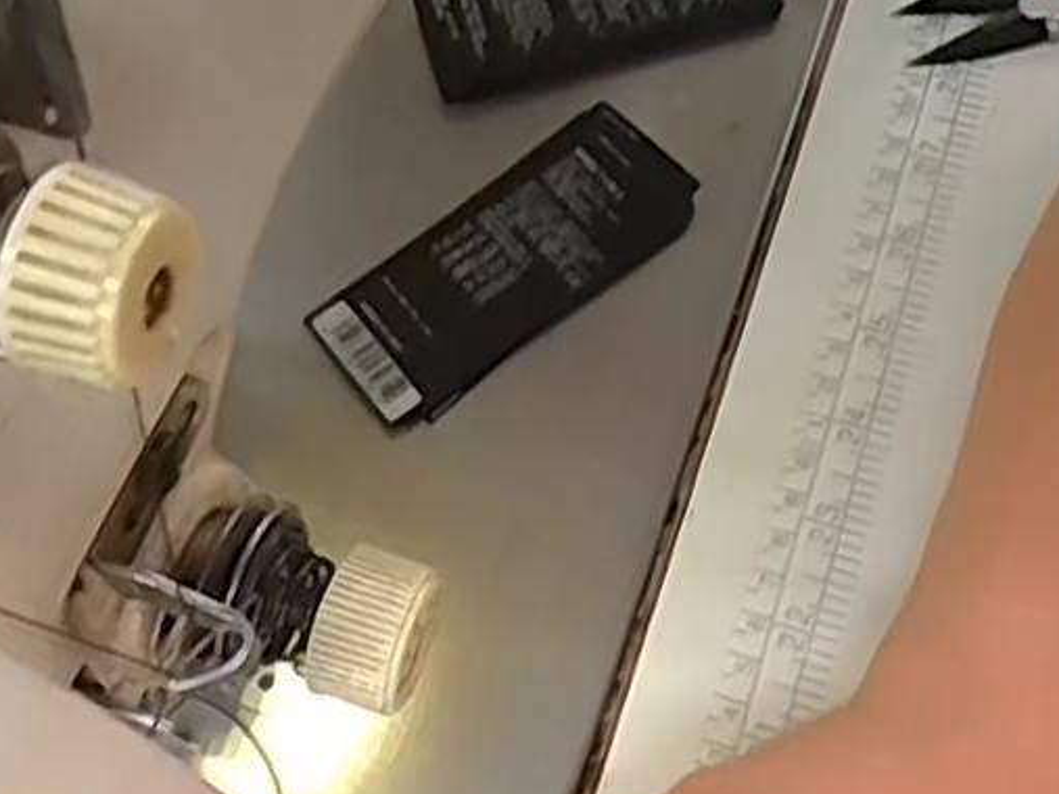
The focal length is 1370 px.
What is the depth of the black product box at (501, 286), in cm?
33.0
